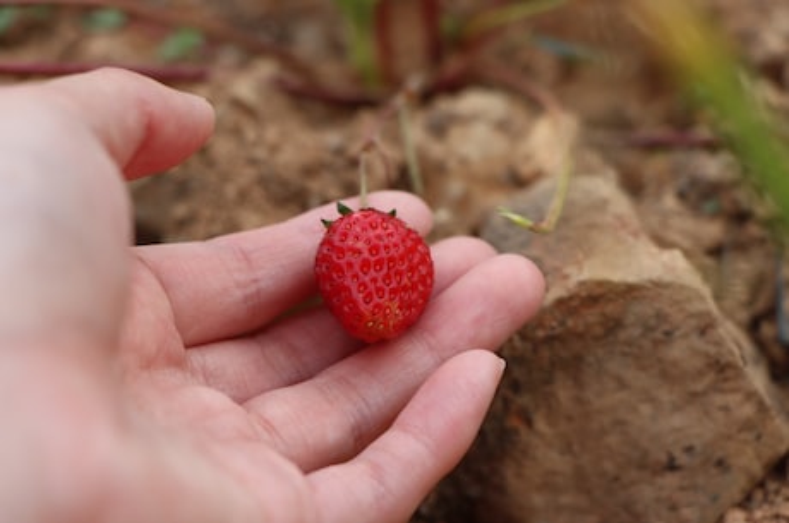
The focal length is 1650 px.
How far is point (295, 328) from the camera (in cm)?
30.6
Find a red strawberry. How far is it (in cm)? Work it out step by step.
Pixel: (373, 273)
Edges: (342, 204), (395, 336)
Size in the image = sqrt((395 - 342)**2 + (336 - 204)**2) = 142 px
True size ~ 2.5 cm
Depth = focal length * true size / size in the image = 1650 * 2.5 / 142 = 29.0 cm
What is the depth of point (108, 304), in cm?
24.3
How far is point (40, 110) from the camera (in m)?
0.253
